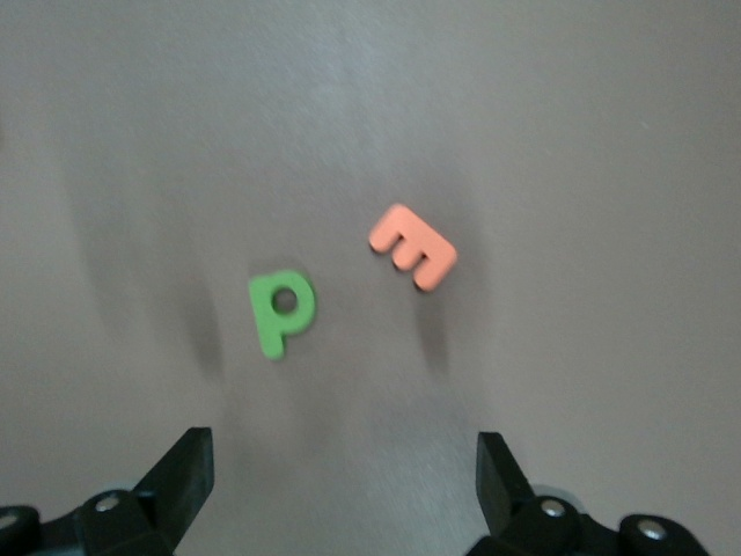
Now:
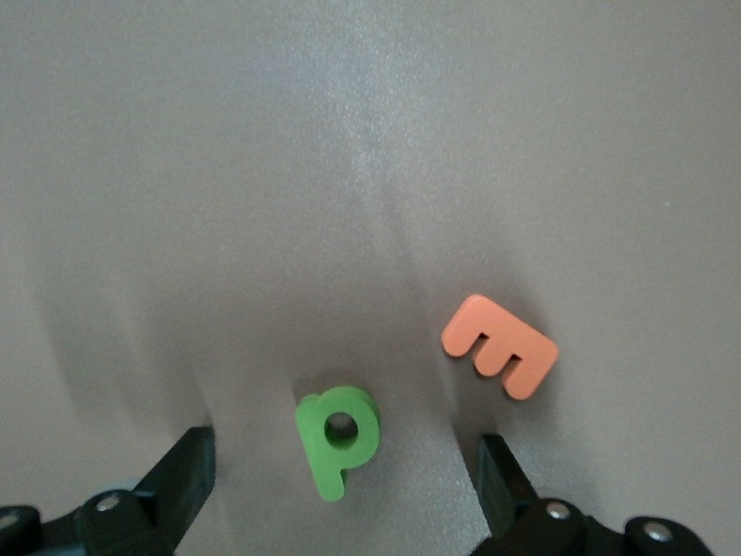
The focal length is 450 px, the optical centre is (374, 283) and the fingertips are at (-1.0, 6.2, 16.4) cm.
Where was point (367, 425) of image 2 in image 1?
[306, 299]
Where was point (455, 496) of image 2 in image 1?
[371, 367]
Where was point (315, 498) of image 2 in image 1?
[258, 353]
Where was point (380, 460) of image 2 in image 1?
[314, 332]
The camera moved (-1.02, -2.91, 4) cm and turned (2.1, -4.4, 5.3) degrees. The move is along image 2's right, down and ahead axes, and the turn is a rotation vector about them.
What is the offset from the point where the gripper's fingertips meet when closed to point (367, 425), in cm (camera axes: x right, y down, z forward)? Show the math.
In image 1: (306, 299)
Lens distortion: small
Without the rotation = (306, 299) rotated by (-2.1, 4.4, -5.3) degrees = (343, 320)
Parallax in y = 320 - 425 = -105 px
Pixels from centre = 320 - 283 = 37 px
Depth = (focal length · move down - pixels from centre · move ahead) / parallax = (450 · (-2.91) - 37 · 4) / (-105) = (-1309.5 - 148) / (-105) = -1457.5 / (-105) = 13.9 cm
Right of the camera = (x - centre x) · depth / focal length = (367 - 374) · 13.9 / 450 = -0.2 cm
Down from the camera = (y - centre y) · depth / focal length = (425 - 283) · 13.9 / 450 = 4.4 cm
From the fingertips = (right, down, depth) - fingertips = (-0.2, 4.4, 13.9) - (-1.0, 6.2, 16.4) = (0.8, -1.8, -2.5) cm
Would the fingertips close on that exact spot? no
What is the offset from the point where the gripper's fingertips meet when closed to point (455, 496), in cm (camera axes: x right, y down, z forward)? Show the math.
In image 1: (371, 367)
Lens distortion: small
Without the rotation = (371, 367) rotated by (-2.1, 4.4, -5.3) degrees = (414, 383)
Parallax in y = 383 - 496 = -113 px
Pixels from centre = 383 - 283 = 100 px
Depth = (focal length · move down - pixels from centre · move ahead) / parallax = (450 · (-2.91) - 100 · 4) / (-113) = (-1309.5 - 400) / (-113) = -1709.5 / (-113) = 15.1 cm
Right of the camera = (x - centre x) · depth / focal length = (455 - 374) · 15.1 / 450 = 2.7 cm
Down from the camera = (y - centre y) · depth / focal length = (496 - 283) · 15.1 / 450 = 7.1 cm
From the fingertips = (right, down, depth) - fingertips = (2.7, 7.1, 15.1) - (-1.0, 6.2, 16.4) = (3.7, 0.9, -1.3) cm
Would the fingertips close on that exact spot? maybe
